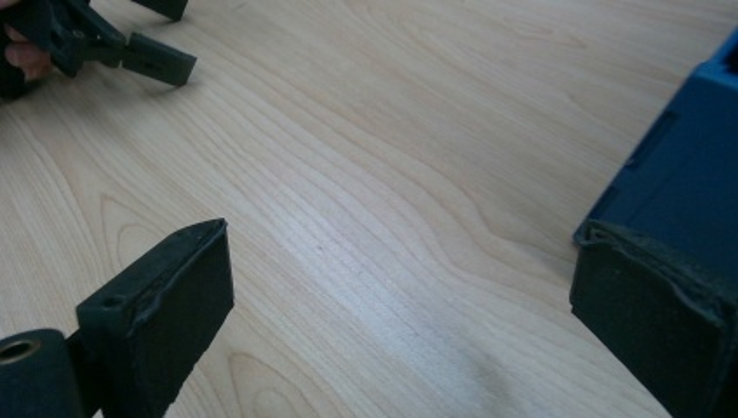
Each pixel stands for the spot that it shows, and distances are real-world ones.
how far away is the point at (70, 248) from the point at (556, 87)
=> 28.9 centimetres
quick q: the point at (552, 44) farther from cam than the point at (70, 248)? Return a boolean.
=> true
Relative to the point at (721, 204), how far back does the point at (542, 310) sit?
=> 4.3 centimetres
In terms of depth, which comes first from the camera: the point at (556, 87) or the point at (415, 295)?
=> the point at (415, 295)
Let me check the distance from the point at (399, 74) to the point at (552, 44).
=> 10.5 centimetres
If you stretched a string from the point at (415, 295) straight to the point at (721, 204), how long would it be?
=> 10.7 centimetres
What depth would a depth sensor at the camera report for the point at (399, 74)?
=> 25.0 centimetres
